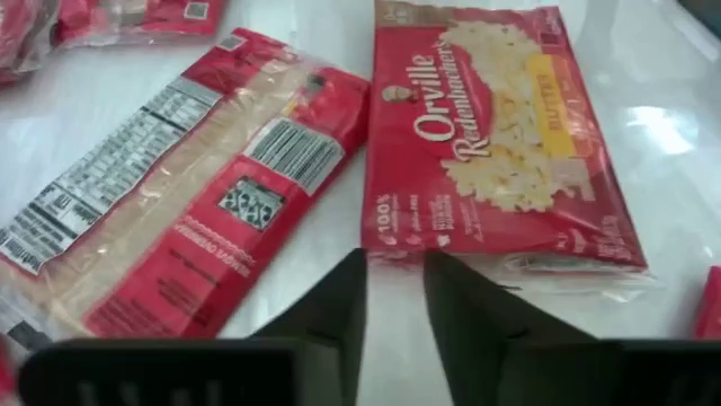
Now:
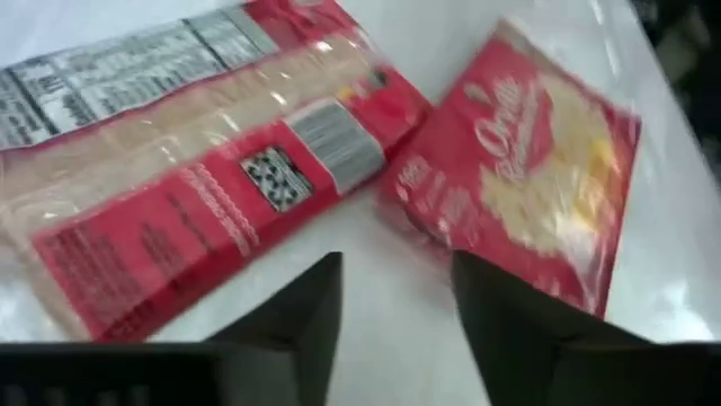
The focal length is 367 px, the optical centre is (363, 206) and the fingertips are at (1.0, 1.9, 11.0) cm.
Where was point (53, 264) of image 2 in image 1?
[103, 334]
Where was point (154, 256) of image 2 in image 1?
[175, 302]
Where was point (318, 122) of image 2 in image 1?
[272, 142]
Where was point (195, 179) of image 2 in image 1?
[187, 230]
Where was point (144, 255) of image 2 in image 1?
[167, 304]
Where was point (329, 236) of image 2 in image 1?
[316, 235]
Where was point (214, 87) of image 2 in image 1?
[180, 151]
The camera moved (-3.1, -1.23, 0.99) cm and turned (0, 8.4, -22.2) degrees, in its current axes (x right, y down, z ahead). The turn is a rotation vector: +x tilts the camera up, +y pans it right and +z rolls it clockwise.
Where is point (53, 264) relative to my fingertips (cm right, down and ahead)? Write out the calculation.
Match in image 1: (103, 334)
Lens distortion: small
Corrected for the turn = (103, 334) rotated by (0, -8.4, 22.2) degrees = (-22, 218)
Shift in x = -22 - 53 = -75 px
Pixels from centre = -22 - 363 = -385 px
Depth = (focal length * move right - pixels from centre * move ahead) / shift = (367 * (-3.1) - (-385) * 0.99) / (-75) = (-1137.7 - (-381.15)) / (-75) = -756.55 / (-75) = 10.1 cm
Right of the camera: about -8.7 cm
Down from the camera: about 1.6 cm
Offset = (right, down, depth) - fingertips = (-8.7, 1.6, 10.1) - (1.0, 1.9, 11.0) = (-9.7, -0.3, -0.9) cm
Between the fingers? no
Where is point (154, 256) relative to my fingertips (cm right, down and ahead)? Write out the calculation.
Match in image 1: (175, 302)
Lens distortion: small
Corrected for the turn = (175, 302) rotated by (0, -8.4, 22.2) degrees = (76, 215)
Shift in x = 76 - 154 = -78 px
Pixels from centre = 76 - 363 = -287 px
Depth = (focal length * move right - pixels from centre * move ahead) / shift = (367 * (-3.1) - (-287) * 0.99) / (-78) = (-1137.7 - (-284.13)) / (-78) = -853.57 / (-78) = 10.9 cm
Right of the camera = (x - centre x) * depth / focal length = (154 - 363) * 10.9 / 367 = -6.2 cm
Down from the camera = (y - centre y) * depth / focal length = (256 - 206) * 10.9 / 367 = 1.5 cm
Offset = (right, down, depth) - fingertips = (-6.2, 1.5, 10.9) - (1.0, 1.9, 11.0) = (-7.2, -0.4, -0.1) cm
Between the fingers? no
